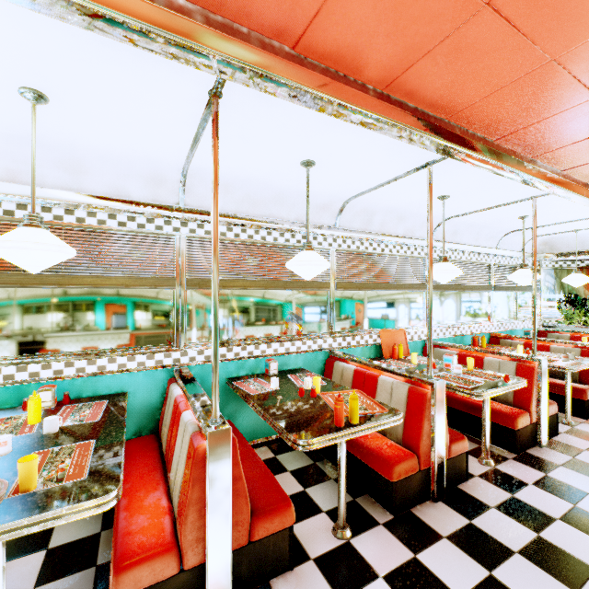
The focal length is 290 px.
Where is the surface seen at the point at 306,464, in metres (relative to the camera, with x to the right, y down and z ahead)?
(0.13, 1.88, 3.26)

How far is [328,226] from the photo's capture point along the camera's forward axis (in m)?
3.95

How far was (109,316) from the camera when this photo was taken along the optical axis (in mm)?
2896

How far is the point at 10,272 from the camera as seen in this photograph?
255 cm

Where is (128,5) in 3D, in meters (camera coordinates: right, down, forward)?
(-0.69, -1.21, 1.23)

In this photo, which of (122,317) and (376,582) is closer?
(376,582)

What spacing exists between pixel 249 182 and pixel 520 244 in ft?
20.2

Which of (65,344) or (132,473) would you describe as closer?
(132,473)

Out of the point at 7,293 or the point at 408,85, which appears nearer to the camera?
the point at 408,85

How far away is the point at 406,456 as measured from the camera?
259cm

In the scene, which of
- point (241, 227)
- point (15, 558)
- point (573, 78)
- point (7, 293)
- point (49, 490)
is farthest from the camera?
point (241, 227)

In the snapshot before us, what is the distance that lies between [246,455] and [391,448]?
1.32m

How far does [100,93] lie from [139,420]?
2.80m

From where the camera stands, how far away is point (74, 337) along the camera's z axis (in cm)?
276

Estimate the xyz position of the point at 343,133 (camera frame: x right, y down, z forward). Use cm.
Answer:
(38, -124, 227)

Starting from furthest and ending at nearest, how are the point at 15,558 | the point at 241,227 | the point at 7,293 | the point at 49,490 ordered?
the point at 241,227, the point at 7,293, the point at 15,558, the point at 49,490

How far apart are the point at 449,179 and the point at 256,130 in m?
2.16

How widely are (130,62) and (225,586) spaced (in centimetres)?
300

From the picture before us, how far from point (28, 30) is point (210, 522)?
267cm

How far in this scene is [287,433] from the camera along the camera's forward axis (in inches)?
80.2

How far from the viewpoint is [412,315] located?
16.3 ft

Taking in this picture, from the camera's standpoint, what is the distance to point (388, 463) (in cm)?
251

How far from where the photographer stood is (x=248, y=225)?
3.42m
